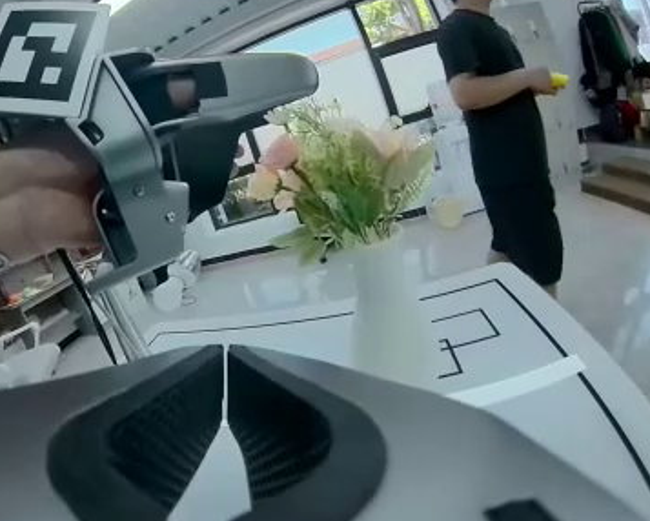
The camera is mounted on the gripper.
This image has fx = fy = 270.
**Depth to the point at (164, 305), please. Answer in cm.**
40.9 centimetres

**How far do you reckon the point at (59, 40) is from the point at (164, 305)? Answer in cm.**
42.5 centimetres

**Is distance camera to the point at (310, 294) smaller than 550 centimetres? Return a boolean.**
true

